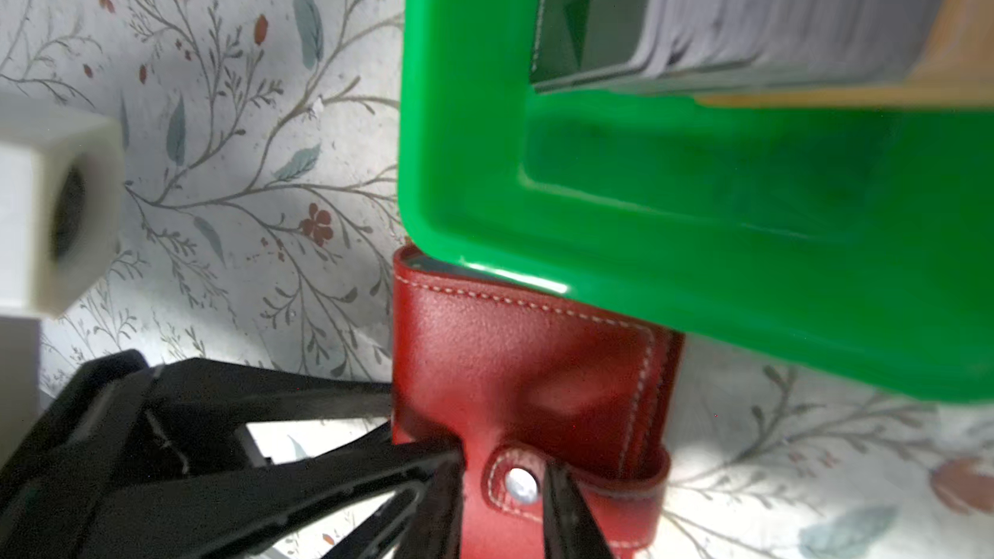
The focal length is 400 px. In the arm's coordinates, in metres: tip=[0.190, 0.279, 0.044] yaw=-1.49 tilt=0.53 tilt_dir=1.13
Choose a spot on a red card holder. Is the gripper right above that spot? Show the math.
Red card holder: pixel (525, 372)
Where the gripper would land: (519, 454)
Gap right in the image ≈ 0.001 m
Gap up in the image ≈ 0.021 m
Image right, in the arm's axes = (cos(yaw), sin(yaw)) = (cos(-1.49), sin(-1.49)) = (0.081, -0.997)
Image up, in the arm's axes = (-sin(yaw), cos(yaw)) = (0.997, 0.081)
Move = gap right × image right + gap up × image up = 0.001 × (0.081, -0.997) + 0.021 × (0.997, 0.081) = (0.021, 0.001) m
New position = tip + move = (0.190, 0.279) + (0.021, 0.001) = (0.211, 0.280) m
Distance to move = √(0.021² + 0.001²) = 0.021 m
Lined up (within 0.02 m)? 0.021 ≥ 0.02, so no
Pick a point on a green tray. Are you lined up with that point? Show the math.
Green tray: pixel (876, 246)
Where the gripper would land: (519, 454)
Gap right in the image ≈ 0.070 m
Gap up in the image ≈ 0.054 m
Image right, in the arm's axes = (cos(yaw), sin(yaw)) = (cos(-1.49), sin(-1.49)) = (0.081, -0.997)
Image up, in the arm's axes = (-sin(yaw), cos(yaw)) = (0.997, 0.081)
Move = gap right × image right + gap up × image up = 0.070 × (0.081, -0.997) + 0.054 × (0.997, 0.081) = (0.060, -0.065) m
New position = tip + move = (0.190, 0.279) + (0.060, -0.065) = (0.250, 0.214) m
Distance to move = √(0.060² + (-0.065)²) = 0.088 m
Lined up (within 0.02 m)? 0.088 ≥ 0.02, so no
